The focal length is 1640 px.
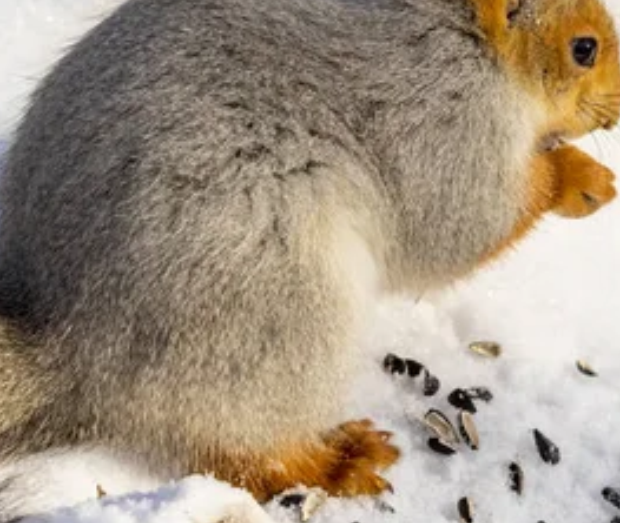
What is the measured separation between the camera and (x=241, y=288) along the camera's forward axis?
1.94 m

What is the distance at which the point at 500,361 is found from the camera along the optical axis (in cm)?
234

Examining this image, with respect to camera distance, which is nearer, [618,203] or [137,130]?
[137,130]

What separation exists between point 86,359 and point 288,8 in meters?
0.54

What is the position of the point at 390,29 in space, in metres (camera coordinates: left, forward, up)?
(-0.11, 2.20, 0.31)

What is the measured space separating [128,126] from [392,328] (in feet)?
1.96

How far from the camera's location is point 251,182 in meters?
1.97

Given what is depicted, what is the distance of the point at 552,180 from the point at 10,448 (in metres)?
0.89

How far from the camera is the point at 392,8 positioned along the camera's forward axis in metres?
2.24

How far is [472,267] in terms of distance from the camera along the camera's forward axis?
228 centimetres

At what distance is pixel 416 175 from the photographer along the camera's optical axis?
2.18m

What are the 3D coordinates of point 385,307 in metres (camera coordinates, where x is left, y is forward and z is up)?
(-0.11, 2.40, -0.07)

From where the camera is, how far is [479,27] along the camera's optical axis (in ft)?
7.43

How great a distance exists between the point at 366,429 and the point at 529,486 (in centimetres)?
22

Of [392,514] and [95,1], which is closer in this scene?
[392,514]

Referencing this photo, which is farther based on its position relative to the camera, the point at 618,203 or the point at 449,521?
the point at 618,203

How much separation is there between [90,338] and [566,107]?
82 cm

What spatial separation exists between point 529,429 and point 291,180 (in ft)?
1.67

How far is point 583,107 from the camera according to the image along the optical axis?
239cm

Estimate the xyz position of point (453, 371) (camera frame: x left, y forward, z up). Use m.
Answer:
(-0.20, 2.32, -0.15)

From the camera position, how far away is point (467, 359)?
234 centimetres
